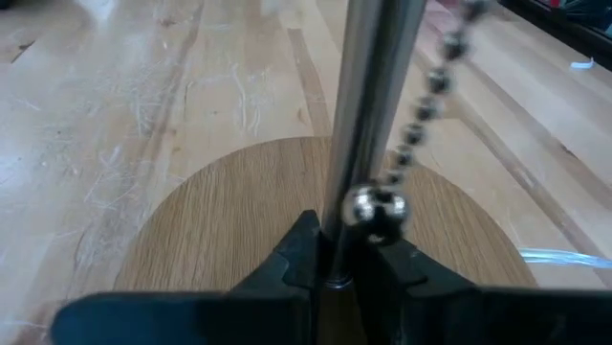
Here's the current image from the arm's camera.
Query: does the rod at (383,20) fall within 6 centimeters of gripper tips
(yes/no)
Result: no
